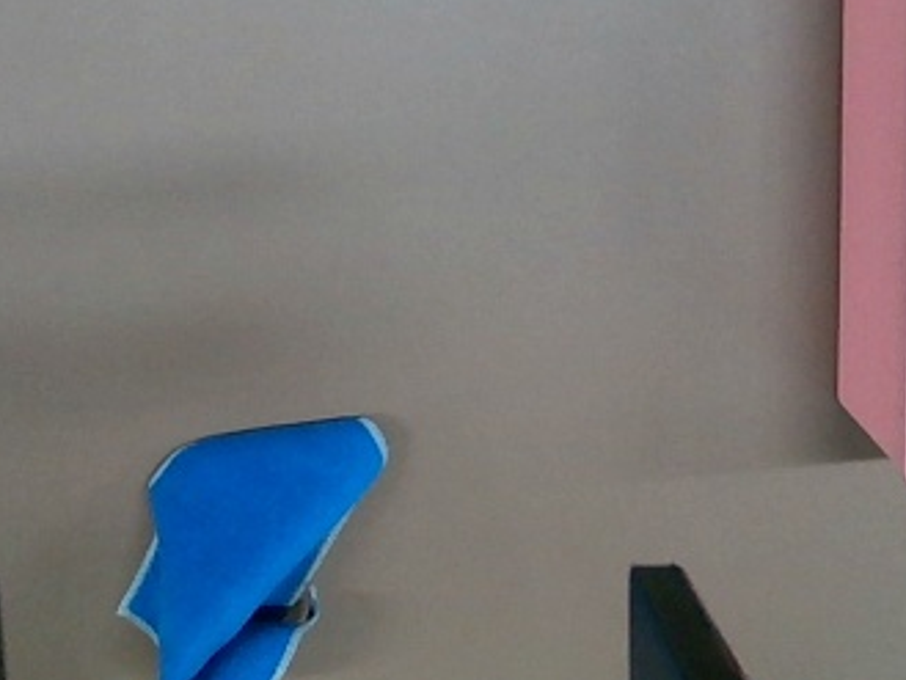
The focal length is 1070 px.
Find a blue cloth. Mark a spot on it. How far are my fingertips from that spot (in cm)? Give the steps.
Where the fingertips would meet: at (322, 584), depth ≈ 16.4 cm
Blue cloth: at (254, 507), depth ≈ 62.2 cm
Ahead = object depth − fingertip depth = 62.2 − 16.4 = 45.8 cm
Right of the fingertips ≈ -7.0 cm
Down from the fingertips ≈ 12.2 cm
Distance = √(ahead² + right² + down²) = √(45.8² + (-7.0)² + 12.2²) = 47.9 cm
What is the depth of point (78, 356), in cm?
64.4
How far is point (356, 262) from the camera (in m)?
0.642
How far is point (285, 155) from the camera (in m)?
0.628
